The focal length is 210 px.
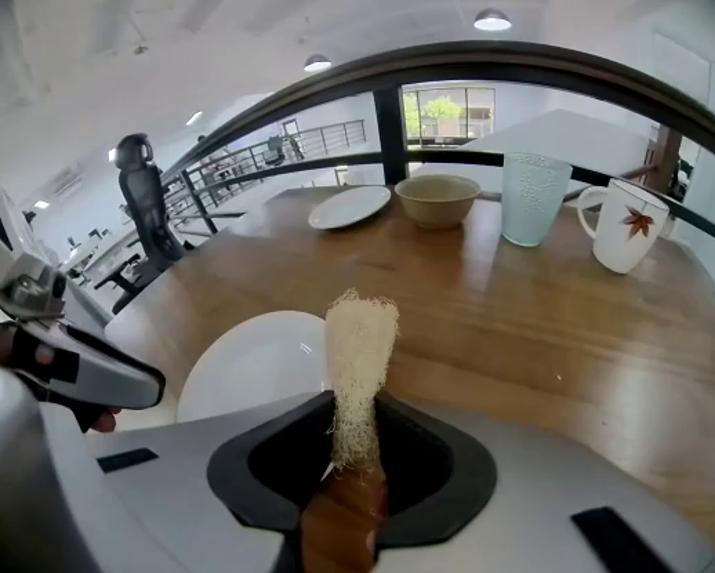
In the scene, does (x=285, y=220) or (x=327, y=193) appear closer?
(x=285, y=220)

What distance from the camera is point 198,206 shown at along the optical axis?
1.152 m

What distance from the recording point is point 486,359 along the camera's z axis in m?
0.130

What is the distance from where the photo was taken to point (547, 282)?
0.165 meters

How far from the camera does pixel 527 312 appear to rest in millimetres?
148

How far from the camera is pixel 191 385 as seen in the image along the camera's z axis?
142mm

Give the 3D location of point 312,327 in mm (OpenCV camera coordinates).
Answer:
(-37, 34, 169)

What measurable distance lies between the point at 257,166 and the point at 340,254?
4.449 metres

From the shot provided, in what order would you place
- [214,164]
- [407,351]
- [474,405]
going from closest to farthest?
[474,405], [407,351], [214,164]

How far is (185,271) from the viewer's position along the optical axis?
33.7 centimetres

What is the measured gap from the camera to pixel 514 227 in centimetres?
20.9

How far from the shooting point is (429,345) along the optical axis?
149mm

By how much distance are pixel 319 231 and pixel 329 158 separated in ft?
1.171

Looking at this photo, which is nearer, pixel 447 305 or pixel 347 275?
pixel 447 305

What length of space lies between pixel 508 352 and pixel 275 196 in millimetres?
632

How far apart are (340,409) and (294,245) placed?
0.261 m

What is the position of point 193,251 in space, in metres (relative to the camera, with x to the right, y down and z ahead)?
(-0.368, -0.079, 0.402)

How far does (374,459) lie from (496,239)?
0.852 feet

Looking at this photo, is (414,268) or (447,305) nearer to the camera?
(447,305)

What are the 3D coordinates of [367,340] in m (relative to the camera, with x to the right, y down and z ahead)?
(0.005, 0.028, 0.107)

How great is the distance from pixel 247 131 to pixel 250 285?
66.9 cm

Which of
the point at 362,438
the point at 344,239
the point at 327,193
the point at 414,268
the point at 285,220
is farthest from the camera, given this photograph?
the point at 327,193

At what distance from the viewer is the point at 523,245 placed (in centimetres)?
21.0
